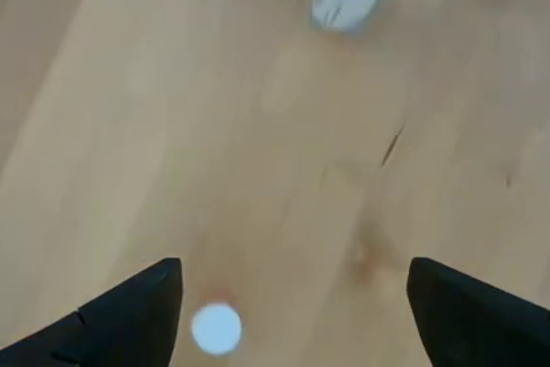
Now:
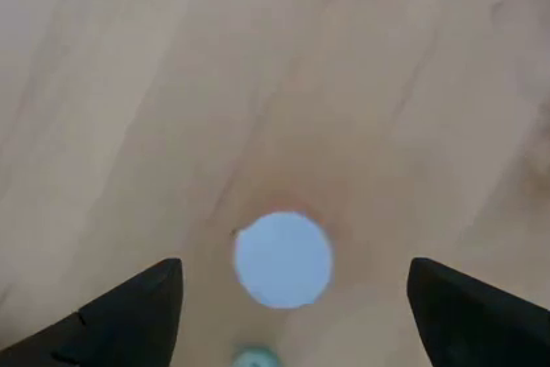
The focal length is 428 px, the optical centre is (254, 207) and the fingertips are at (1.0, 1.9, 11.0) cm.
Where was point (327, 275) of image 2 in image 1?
[241, 336]
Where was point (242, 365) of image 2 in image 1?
out of view
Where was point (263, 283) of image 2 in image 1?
[206, 341]
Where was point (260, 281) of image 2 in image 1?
[205, 341]
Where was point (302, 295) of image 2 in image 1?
[227, 345]
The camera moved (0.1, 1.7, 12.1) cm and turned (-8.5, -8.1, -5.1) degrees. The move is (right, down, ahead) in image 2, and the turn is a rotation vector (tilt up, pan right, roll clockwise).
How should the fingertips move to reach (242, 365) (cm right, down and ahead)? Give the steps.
In image 1: out of view, so can't triangulate
Estimated depth ≈ 17.8 cm
Right of the camera = (x − centre x) × depth / focal length = (242 − 254) × 17.8 / 428 = -0.5 cm
Down from the camera = (y − centre y) × depth / focal length = (365 − 207) × 17.8 / 428 = 6.6 cm
From the fingertips = (right, down, depth) − fingertips = (-0.5, 6.6, 17.8) − (1.0, 1.9, 11.0) = (-1.5, 4.7, 6.8) cm
Between the fingers? no
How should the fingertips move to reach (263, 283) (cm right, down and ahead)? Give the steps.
In image 1: (206, 341)
Lens distortion: small, but the parallax is too slight for a reliable depth
Estimated depth ≈ 11.6 cm
Right of the camera = (x − centre x) × depth / focal length = (263 − 254) × 11.6 / 428 = 0.2 cm
Down from the camera = (y − centre y) × depth / focal length = (283 − 207) × 11.6 / 428 = 2.1 cm
From the fingertips = (right, down, depth) − fingertips = (0.2, 2.1, 11.6) − (1.0, 1.9, 11.0) = (-0.8, 0.2, 0.6) cm
Between the fingers? maybe
